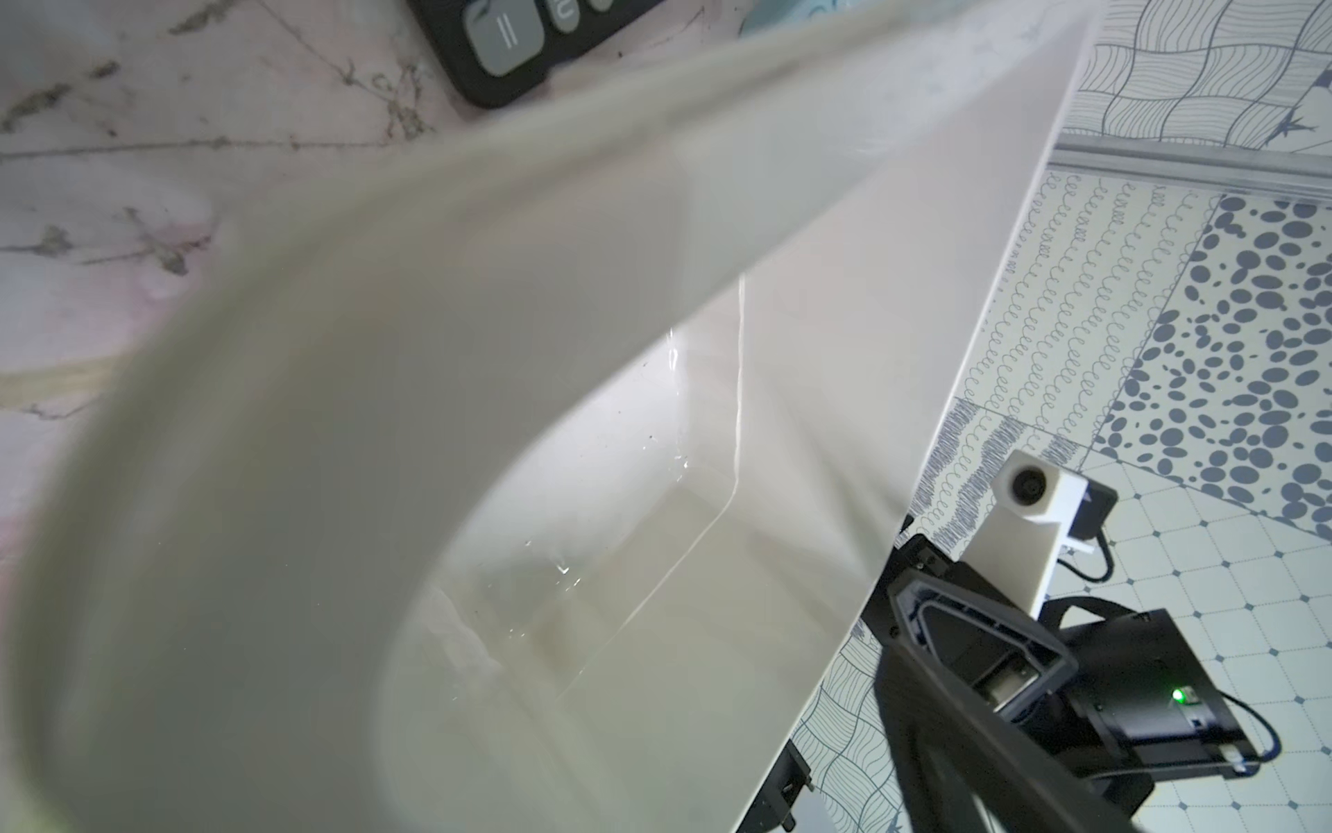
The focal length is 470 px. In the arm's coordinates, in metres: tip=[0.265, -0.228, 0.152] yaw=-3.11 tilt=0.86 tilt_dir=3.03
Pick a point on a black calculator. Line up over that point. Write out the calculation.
Black calculator: pixel (501, 41)
Spot straight below the gripper: (378, 418)
Offset right in the image: about 0.068 m
Offset up in the image: about 0.105 m
Image right, in the arm's axes = (cos(yaw), sin(yaw)) = (cos(-3.11), sin(-3.11)) = (-1.000, -0.032)
Image up, in the arm's axes = (-sin(yaw), cos(yaw)) = (0.032, -1.000)
Move = offset right * image right + offset up * image up = 0.068 * (-1.000, -0.032) + 0.105 * (0.032, -1.000) = (-0.065, -0.107) m
New position = tip + move = (0.265, -0.228) + (-0.065, -0.107) = (0.200, -0.335) m
Length of the move = sqrt((-0.065)^2 + (-0.107)^2) = 0.125 m
Lined up before the move (within 0.02 m)? 0.125 >= 0.02, so no
